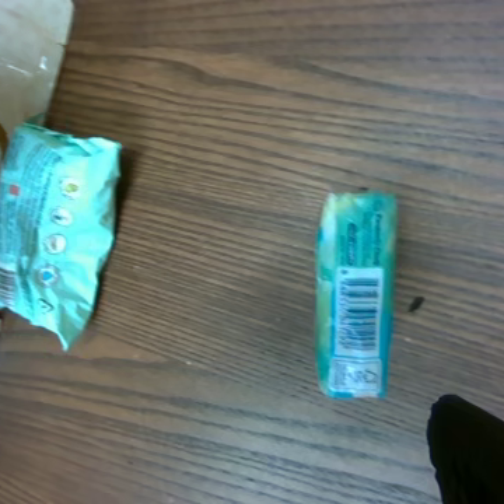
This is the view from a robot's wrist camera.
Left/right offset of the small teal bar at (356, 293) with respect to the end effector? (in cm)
right: 4.8

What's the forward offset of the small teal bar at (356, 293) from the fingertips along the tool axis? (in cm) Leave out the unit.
6.8

